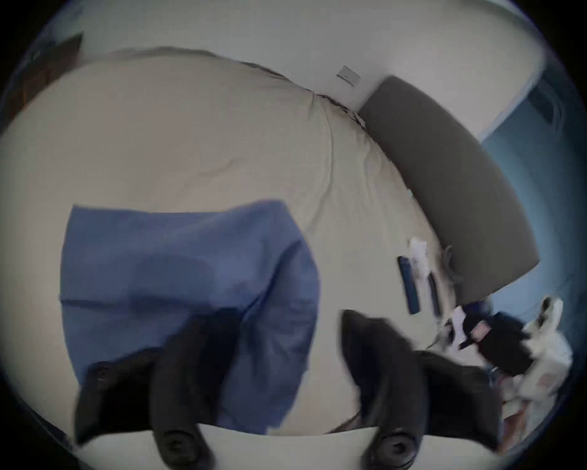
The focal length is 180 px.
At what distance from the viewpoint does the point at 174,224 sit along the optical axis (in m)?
0.166

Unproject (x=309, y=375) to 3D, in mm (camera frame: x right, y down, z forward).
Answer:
(19, 165, 169)

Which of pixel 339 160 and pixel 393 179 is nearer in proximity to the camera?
pixel 339 160

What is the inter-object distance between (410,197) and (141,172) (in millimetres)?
980

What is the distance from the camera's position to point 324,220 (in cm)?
30.9

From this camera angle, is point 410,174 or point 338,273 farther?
point 410,174

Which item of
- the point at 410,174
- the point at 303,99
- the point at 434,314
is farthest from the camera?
the point at 410,174

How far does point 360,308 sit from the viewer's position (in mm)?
259

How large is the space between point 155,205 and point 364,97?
5.137ft

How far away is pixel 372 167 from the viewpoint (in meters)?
0.637

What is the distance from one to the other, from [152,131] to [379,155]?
3.189ft

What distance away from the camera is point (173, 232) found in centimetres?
15.5

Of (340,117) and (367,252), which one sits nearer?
(367,252)

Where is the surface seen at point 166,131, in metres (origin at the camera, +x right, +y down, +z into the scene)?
(-0.214, -0.174, 0.220)

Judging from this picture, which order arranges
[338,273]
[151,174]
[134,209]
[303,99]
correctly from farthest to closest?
[303,99]
[338,273]
[151,174]
[134,209]

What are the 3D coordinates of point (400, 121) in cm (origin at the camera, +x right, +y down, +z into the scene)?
(68.0, -71.9, 86.2)

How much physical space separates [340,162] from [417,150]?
2.267ft

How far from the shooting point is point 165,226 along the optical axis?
156 mm

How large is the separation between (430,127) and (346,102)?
2.318 ft

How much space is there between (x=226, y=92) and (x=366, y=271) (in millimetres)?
582

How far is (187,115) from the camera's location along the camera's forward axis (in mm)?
263

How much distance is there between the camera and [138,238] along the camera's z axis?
0.130 metres

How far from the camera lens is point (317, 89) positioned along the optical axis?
1014 mm
